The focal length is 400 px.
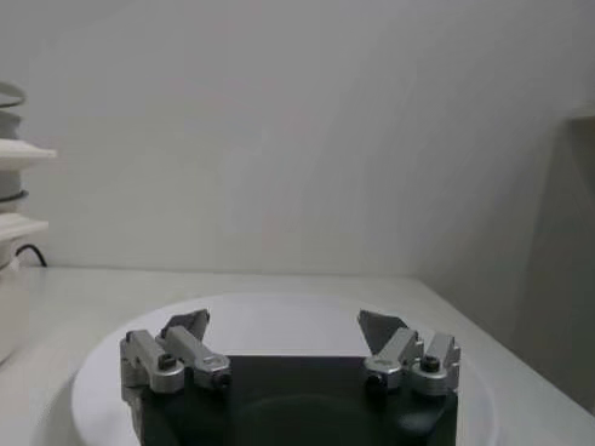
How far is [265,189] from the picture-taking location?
0.632m

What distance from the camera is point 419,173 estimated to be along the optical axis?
2.128 feet

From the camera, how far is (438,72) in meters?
0.622

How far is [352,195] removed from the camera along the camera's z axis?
0.645 metres

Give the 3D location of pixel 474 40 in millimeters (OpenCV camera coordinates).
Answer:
(265, -275, 618)

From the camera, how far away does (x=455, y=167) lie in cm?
65.2

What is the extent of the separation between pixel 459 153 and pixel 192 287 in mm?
465

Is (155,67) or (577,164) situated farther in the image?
(577,164)

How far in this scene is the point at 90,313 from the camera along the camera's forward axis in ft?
1.497

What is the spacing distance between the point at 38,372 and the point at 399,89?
58.8 cm

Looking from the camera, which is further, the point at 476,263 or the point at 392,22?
the point at 476,263

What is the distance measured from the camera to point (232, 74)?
598mm

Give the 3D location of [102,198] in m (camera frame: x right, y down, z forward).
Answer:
(-0.314, -0.040, 0.612)

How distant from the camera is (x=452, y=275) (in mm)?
686

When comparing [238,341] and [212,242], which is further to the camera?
[212,242]

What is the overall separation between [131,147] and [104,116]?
6.3 centimetres

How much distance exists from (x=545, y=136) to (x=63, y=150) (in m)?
0.764

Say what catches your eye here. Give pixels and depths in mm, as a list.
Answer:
- plate (106, 365): 301 mm
